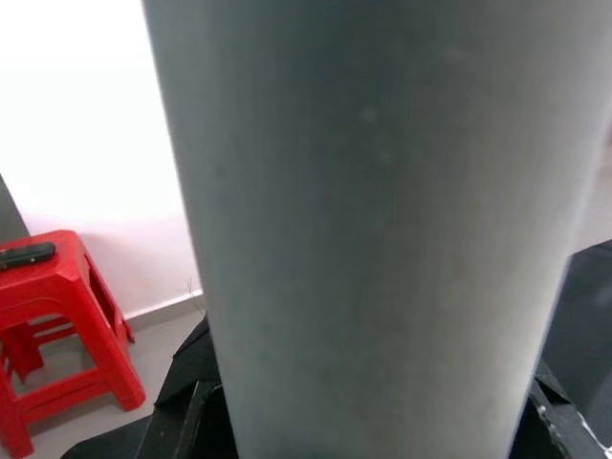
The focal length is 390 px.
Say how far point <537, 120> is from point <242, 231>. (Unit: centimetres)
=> 3.5 cm
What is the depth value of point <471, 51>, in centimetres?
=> 3.6 cm
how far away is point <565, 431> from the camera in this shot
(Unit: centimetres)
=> 6.1 cm
